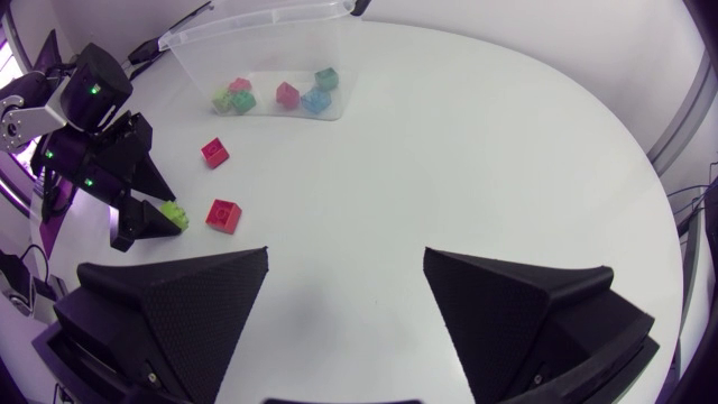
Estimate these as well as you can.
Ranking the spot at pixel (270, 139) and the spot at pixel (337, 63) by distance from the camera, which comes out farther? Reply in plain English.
The spot at pixel (270, 139), by depth.
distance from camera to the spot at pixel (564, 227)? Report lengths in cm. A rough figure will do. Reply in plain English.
Roughly 24 cm.
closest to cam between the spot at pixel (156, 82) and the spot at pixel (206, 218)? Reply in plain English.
Closer: the spot at pixel (206, 218)
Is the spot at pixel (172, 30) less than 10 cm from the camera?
no
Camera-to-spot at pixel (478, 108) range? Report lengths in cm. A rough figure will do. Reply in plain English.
Depth: 35 cm.
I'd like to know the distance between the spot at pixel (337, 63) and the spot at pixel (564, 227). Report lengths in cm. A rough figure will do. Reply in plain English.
That's roughly 35 cm.
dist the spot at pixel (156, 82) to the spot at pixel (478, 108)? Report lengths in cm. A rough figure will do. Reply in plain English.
That's roughly 82 cm.
